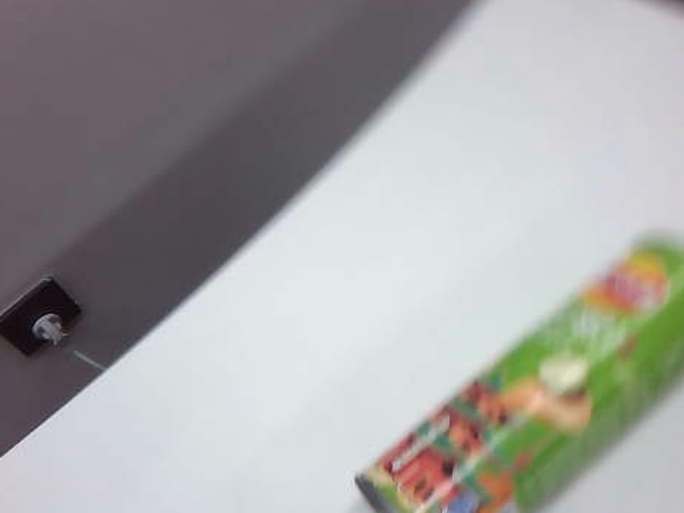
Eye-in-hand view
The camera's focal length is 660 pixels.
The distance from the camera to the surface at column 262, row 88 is 919 millimetres.
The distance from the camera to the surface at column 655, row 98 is 503 millimetres.
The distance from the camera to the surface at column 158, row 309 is 998 millimetres.
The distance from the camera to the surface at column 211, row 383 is 408 millimetres.
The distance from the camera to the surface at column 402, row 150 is 501 millimetres.
